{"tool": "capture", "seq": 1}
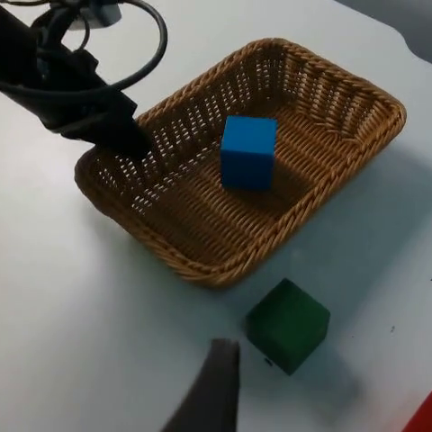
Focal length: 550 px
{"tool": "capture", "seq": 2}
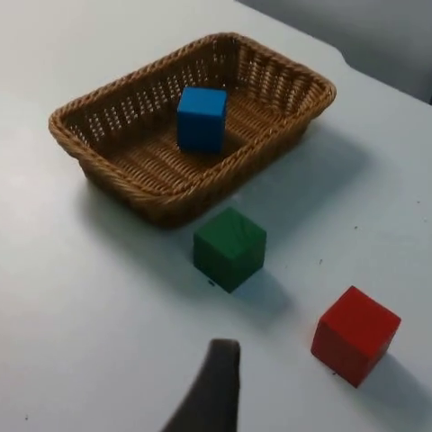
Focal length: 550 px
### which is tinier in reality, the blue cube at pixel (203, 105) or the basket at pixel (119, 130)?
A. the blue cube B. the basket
A.

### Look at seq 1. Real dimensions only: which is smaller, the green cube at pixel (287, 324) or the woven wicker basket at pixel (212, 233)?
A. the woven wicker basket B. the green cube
B.

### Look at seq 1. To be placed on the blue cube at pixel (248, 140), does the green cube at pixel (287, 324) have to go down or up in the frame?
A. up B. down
A.

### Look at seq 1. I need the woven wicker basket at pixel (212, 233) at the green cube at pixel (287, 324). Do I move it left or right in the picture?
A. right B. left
A.

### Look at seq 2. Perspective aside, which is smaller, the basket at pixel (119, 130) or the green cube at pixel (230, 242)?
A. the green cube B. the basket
A.

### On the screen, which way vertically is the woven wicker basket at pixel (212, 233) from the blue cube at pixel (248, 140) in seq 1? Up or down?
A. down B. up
A.

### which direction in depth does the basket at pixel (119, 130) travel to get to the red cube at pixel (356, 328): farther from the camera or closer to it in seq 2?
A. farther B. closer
B.

